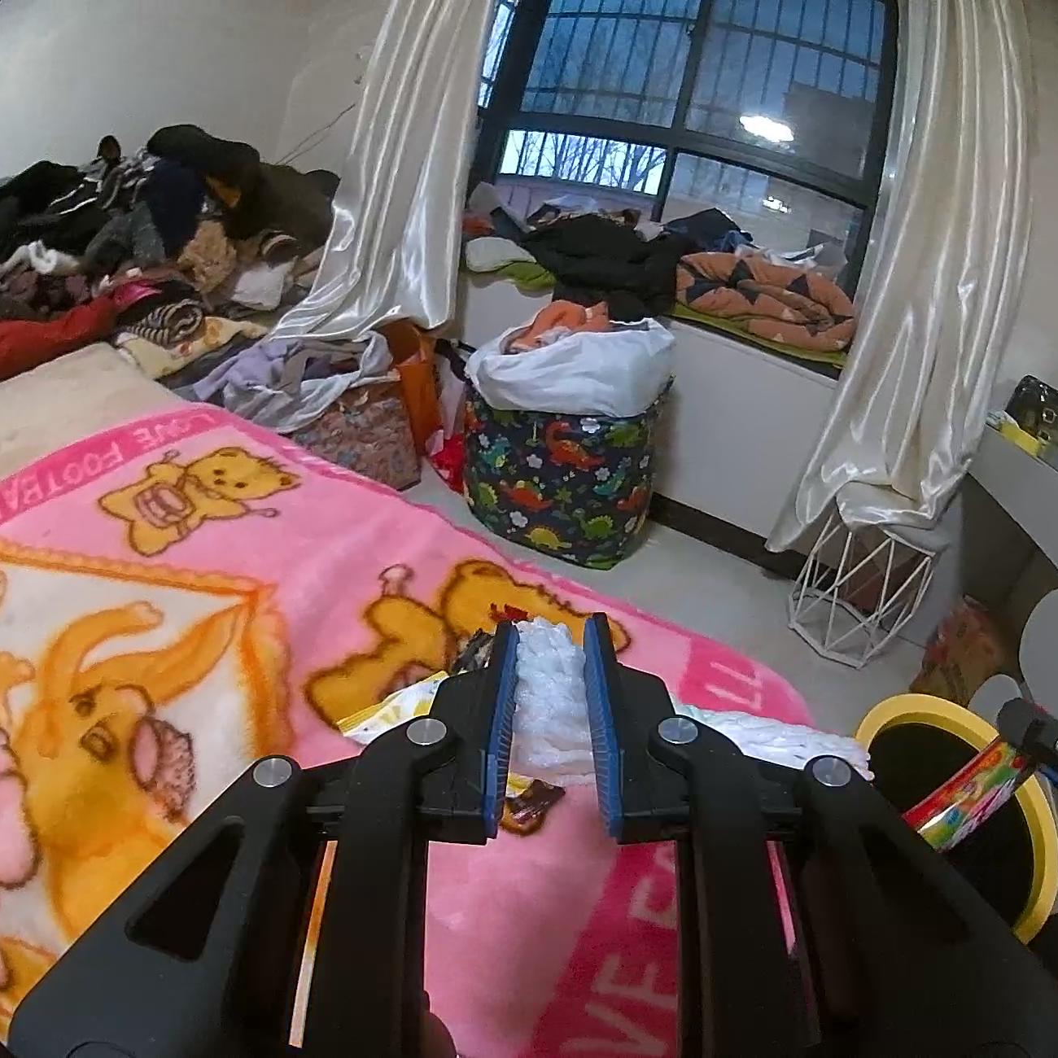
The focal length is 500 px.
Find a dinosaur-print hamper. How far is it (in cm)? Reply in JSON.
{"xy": [561, 487], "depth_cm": 118.4}
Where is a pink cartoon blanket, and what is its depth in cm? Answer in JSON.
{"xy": [177, 601], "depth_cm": 29.9}
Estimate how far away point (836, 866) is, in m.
0.046
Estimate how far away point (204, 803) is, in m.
0.171
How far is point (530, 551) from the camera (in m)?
1.320
